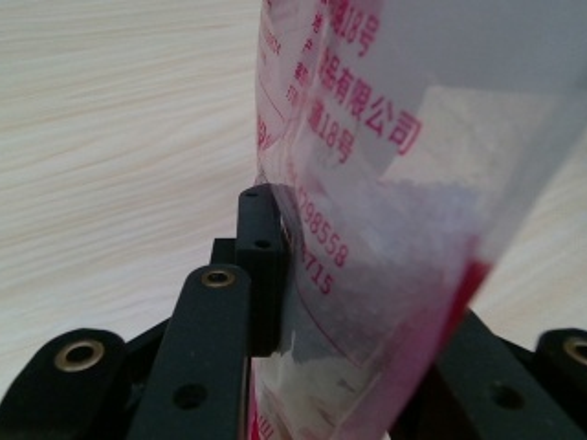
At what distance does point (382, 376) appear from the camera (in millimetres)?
66

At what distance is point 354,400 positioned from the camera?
0.07 metres

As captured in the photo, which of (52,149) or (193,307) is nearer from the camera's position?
(193,307)

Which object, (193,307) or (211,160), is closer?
(193,307)

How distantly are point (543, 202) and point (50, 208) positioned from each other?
0.27 meters

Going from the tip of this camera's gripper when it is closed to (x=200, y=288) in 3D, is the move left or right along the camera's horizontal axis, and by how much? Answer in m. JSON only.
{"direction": "left", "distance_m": 0.019}

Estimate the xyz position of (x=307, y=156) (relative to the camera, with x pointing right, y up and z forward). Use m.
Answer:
(0.002, 0.010, 0.064)

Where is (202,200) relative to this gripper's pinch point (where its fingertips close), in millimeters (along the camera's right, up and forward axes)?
(-50, 12, 93)

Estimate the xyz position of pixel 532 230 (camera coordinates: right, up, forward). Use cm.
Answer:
(12.8, -0.5, 22.1)

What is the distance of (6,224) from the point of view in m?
0.18

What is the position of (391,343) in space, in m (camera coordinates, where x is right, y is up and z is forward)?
(0.015, -0.019, 0.062)

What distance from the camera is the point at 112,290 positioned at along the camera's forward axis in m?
0.17

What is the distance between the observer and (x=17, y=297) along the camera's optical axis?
15.8cm

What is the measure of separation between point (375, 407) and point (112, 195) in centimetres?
17.6

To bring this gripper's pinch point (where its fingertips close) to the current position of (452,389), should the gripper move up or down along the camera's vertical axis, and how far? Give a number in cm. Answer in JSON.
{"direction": "down", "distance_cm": 2.0}

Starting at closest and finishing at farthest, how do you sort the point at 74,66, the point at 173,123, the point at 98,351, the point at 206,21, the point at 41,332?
the point at 98,351, the point at 41,332, the point at 173,123, the point at 74,66, the point at 206,21

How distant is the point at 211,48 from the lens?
30.8cm

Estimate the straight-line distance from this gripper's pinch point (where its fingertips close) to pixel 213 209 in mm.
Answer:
100

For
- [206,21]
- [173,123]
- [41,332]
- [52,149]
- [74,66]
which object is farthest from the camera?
[206,21]

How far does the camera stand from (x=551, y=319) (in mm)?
186

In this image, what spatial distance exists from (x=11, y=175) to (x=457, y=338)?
0.23m

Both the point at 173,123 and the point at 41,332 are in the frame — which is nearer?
the point at 41,332

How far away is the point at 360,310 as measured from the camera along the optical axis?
63 mm

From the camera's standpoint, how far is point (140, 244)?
0.18m

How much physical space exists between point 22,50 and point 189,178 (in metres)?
0.18

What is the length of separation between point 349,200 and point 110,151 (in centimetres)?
20.0

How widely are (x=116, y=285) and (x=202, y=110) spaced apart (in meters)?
0.13
